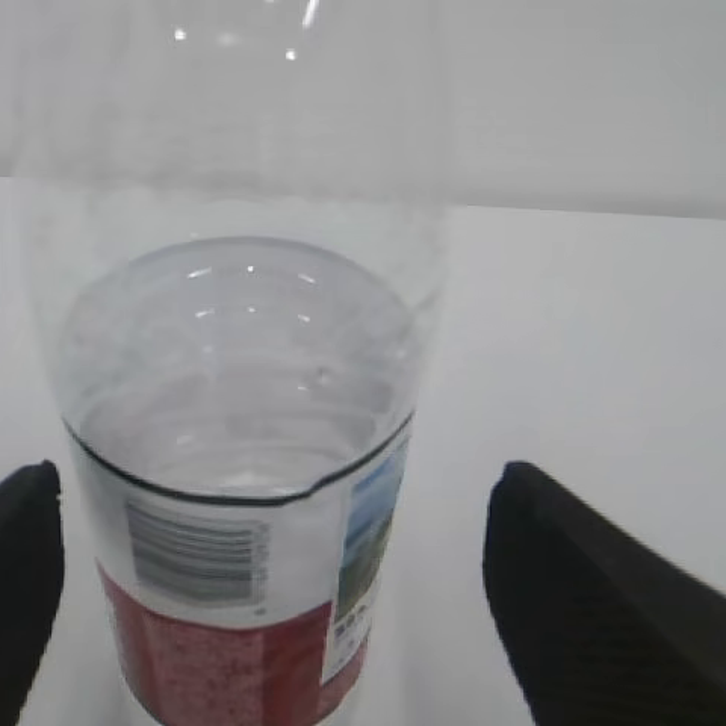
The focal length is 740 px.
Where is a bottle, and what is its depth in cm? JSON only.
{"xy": [232, 174], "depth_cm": 40.8}
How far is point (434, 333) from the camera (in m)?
0.320
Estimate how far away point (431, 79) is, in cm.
36.7
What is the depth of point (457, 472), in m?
0.263
